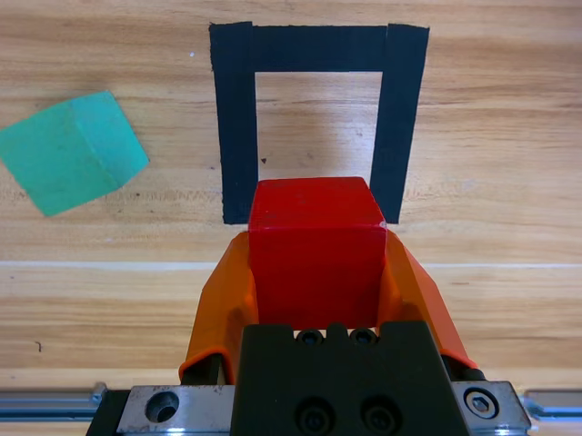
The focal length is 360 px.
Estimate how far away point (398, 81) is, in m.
0.176
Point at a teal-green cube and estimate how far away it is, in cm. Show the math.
Position in the image: (75, 152)
Endpoints: (49, 107), (93, 198)
Span in the image = √((93 − 49)² + (198 − 107)²) = 101 px
Physical span ≈ 4.0 cm
Depth = focal length × physical span / span in the image = 360 × 4.0 / 101 = 14.3 cm
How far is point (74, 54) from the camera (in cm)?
16.9
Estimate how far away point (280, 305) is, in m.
0.117
